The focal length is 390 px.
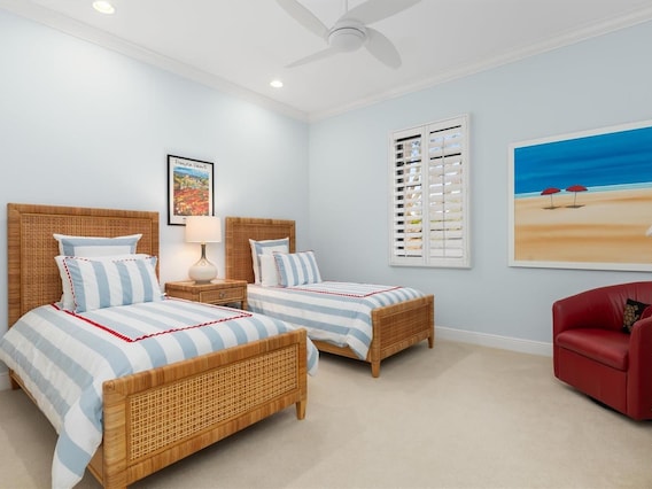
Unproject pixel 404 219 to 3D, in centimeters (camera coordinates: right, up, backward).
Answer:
(95, 30, -466)

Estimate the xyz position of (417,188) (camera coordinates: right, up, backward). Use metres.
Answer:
(1.07, 0.65, -4.54)

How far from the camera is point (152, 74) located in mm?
3880

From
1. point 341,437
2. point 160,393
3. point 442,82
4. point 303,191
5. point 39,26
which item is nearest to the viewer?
point 160,393

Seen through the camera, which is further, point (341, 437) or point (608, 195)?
point (608, 195)

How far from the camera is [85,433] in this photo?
157 cm

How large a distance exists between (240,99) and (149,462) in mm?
4062

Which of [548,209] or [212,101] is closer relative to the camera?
[548,209]

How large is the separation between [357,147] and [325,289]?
2155 mm

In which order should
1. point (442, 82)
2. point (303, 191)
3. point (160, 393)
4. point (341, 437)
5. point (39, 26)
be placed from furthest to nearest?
point (303, 191) → point (442, 82) → point (39, 26) → point (341, 437) → point (160, 393)

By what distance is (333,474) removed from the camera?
1887mm

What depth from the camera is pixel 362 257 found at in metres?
5.11

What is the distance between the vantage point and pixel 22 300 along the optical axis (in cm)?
301

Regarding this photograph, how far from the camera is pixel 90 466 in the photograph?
1.75m

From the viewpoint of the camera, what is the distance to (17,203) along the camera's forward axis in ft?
9.91

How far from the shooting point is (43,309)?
2.88m

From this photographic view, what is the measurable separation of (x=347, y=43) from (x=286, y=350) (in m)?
2.07

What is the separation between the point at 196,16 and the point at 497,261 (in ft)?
11.8

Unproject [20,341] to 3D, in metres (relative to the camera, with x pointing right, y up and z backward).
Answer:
(-2.02, -0.64, -2.58)

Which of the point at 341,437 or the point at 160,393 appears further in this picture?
the point at 341,437

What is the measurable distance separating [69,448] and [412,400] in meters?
2.05

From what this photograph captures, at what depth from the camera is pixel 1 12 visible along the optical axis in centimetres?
296

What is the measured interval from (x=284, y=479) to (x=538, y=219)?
10.5 feet
